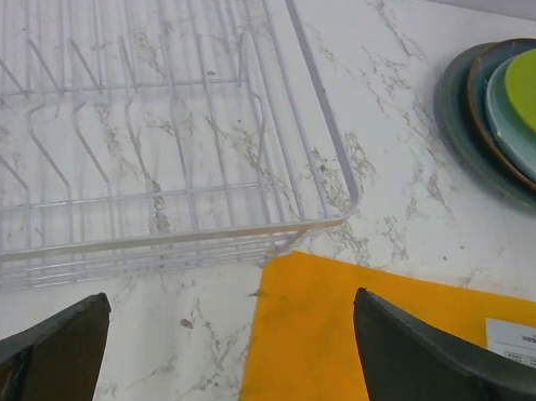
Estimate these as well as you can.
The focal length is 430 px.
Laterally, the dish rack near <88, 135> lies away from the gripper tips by 126 mm to the left.
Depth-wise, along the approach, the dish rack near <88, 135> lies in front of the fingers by 234 mm.
